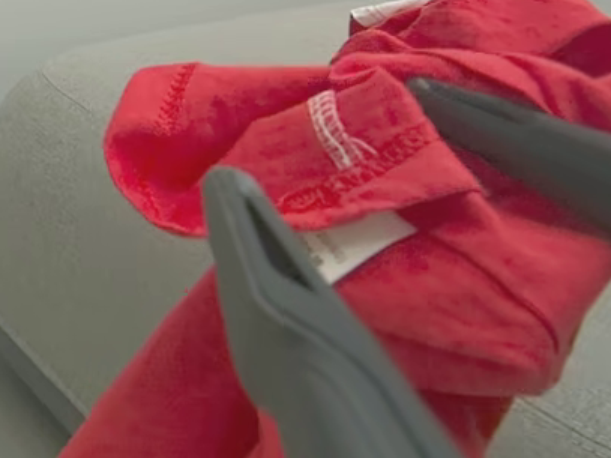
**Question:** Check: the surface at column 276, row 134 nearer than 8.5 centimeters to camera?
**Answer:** no

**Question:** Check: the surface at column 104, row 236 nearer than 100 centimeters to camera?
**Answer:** yes

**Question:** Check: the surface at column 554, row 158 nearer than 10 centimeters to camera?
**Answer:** no

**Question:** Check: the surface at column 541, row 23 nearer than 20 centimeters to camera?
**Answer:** no

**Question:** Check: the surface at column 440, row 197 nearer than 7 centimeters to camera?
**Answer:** no

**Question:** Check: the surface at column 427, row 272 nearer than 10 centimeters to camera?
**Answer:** no

